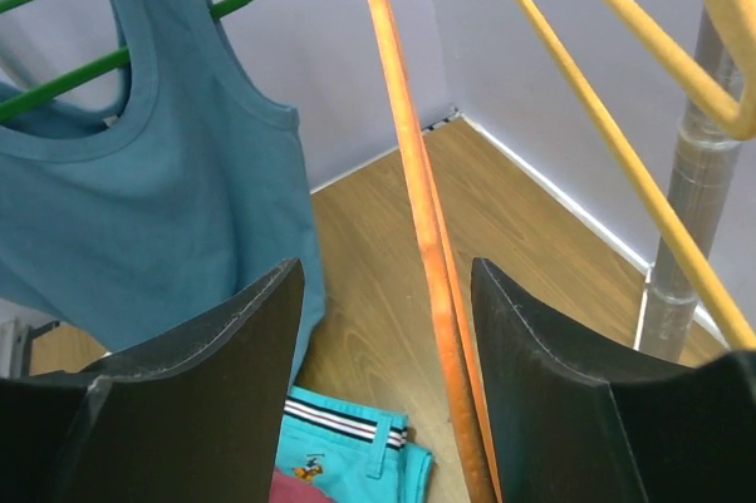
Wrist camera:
If air were blown at the turquoise garment at (141, 220) from the outside inward toward the photo's middle, which way would the turquoise garment at (141, 220) be pushed, right or left?
=> right
If you guide a person facing the camera toward the turquoise garment at (141, 220) by clock directions, with 12 straight ahead, is it closer to 3 o'clock or 9 o'clock?
=> 3 o'clock
